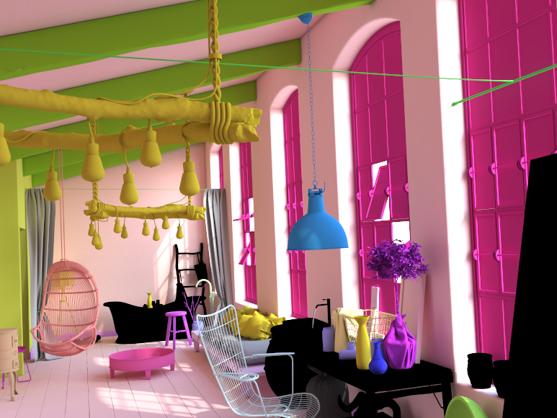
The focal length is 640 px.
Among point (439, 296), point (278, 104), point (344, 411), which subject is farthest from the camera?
point (278, 104)

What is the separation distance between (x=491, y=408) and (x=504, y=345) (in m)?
0.44

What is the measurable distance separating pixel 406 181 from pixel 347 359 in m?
1.63

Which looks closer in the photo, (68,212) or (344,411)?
(344,411)

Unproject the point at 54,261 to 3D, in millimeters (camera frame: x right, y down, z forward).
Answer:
(-4310, 1007, 12497)

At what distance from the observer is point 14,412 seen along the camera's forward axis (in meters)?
7.17

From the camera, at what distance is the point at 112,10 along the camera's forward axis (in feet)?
15.7

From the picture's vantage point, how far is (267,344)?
7.84m

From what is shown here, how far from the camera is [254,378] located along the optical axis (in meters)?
4.67

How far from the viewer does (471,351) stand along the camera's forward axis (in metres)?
4.59

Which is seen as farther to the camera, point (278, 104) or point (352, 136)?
point (278, 104)

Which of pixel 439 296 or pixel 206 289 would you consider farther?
pixel 206 289

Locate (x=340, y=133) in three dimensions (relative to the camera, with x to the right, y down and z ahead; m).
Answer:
(0.64, -0.78, 6.61)

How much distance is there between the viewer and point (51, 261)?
10.7 meters

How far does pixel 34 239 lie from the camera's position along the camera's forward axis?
10618 millimetres

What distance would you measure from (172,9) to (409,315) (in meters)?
3.03

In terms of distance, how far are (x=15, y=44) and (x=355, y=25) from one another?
2.98m

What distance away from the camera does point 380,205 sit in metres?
5.99

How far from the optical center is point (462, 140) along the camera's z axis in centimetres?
466

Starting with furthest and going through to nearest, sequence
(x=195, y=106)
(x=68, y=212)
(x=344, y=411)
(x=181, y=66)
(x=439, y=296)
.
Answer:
1. (x=68, y=212)
2. (x=181, y=66)
3. (x=344, y=411)
4. (x=439, y=296)
5. (x=195, y=106)

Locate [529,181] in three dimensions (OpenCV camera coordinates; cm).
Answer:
(146, -16, 365)

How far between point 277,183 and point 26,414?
414cm

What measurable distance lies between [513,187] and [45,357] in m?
8.59
